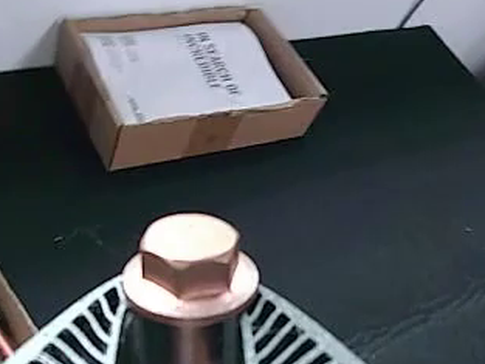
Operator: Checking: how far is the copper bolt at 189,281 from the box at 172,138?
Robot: ~0.486 m
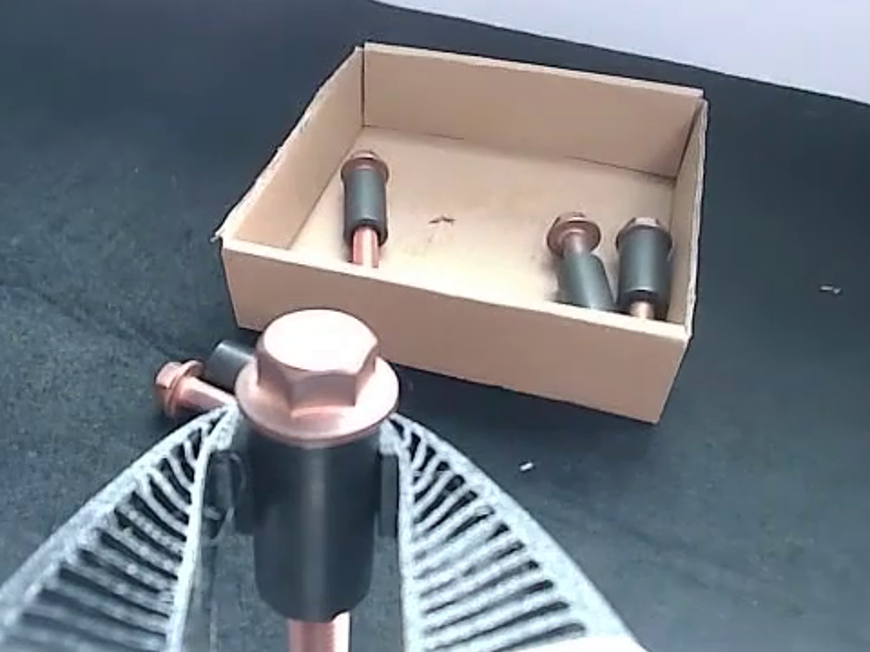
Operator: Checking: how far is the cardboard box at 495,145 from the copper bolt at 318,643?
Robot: ~0.289 m
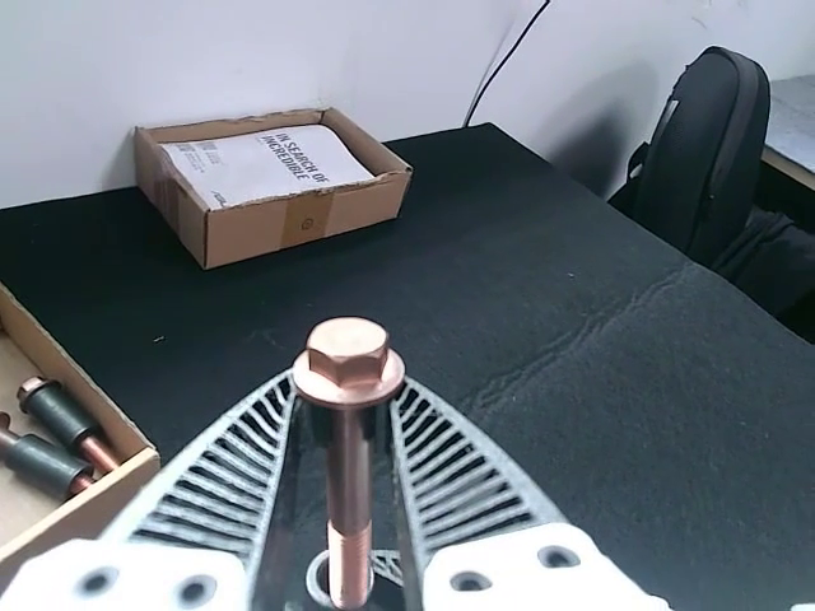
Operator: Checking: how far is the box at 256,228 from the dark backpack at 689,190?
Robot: ~0.651 m
